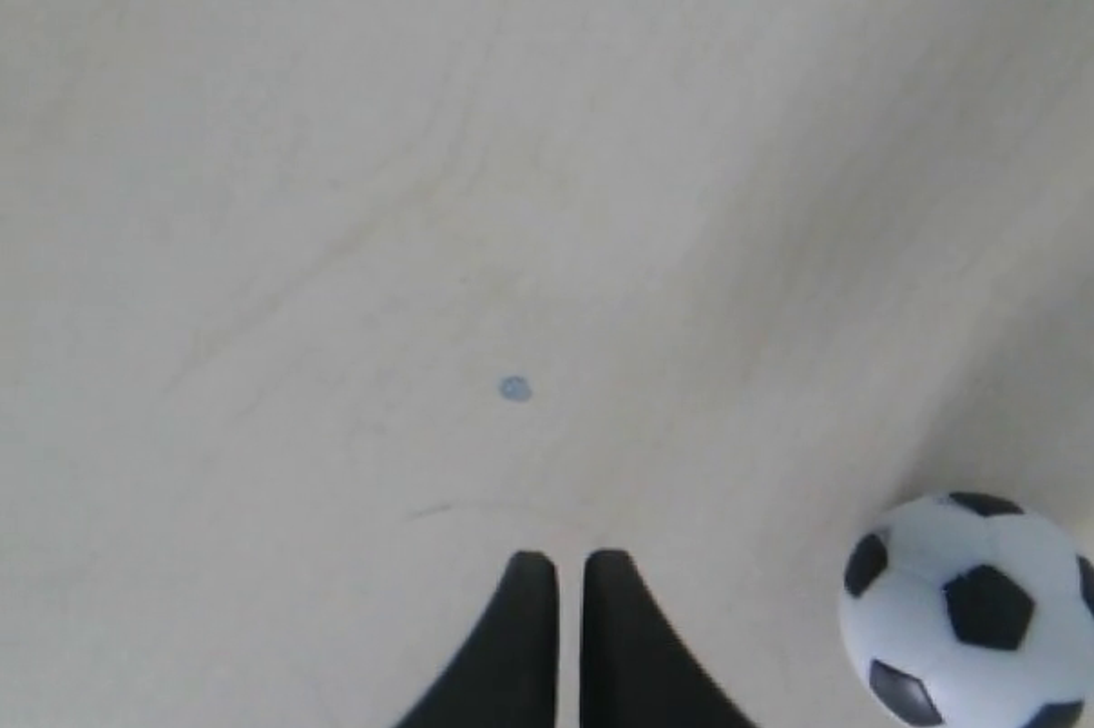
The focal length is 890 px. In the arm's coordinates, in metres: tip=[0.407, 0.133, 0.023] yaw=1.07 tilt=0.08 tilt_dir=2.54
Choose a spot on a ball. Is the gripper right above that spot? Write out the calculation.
Ball: pixel (975, 611)
Going straight down, the gripper lands at: (568, 527)
Error right in the image ≈ 0.051 m
Error up in the image ≈ 0.005 m (measured in the arm's xy plane; from this camera angle, the point appears below the landing spot)
Image right, in the arm's axes = (cos(yaw), sin(yaw)) = (cos(1.07), sin(1.07)) = (0.480, 0.877)
Image up, in the arm's axes = (-sin(yaw), cos(yaw)) = (-0.877, 0.480)
Move = error right * image right + error up * image up = 0.051 * (0.480, 0.877) + 0.005 * (-0.877, 0.480) = (0.020, 0.047) m
Target = tip + move = (0.407, 0.133) + (0.020, 0.047) = (0.427, 0.180) m
Length of the move = sqrt(0.020^2 + 0.047^2) = 0.051 m
Lined up (within 0.02 m)? 0.051 >= 0.02, so no
